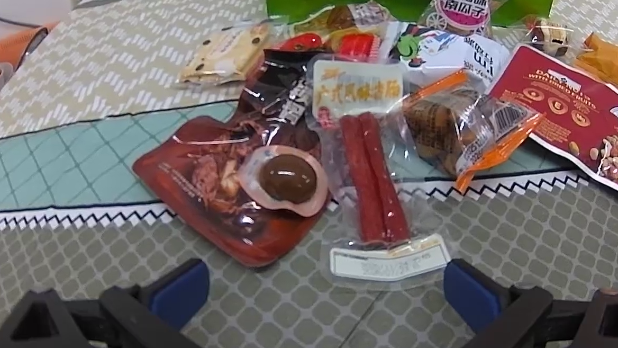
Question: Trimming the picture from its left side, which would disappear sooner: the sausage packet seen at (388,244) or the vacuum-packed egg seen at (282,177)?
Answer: The vacuum-packed egg.

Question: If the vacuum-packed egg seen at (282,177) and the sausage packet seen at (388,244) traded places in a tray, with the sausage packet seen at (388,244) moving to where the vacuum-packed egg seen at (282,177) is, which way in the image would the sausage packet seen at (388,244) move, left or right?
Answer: Left.

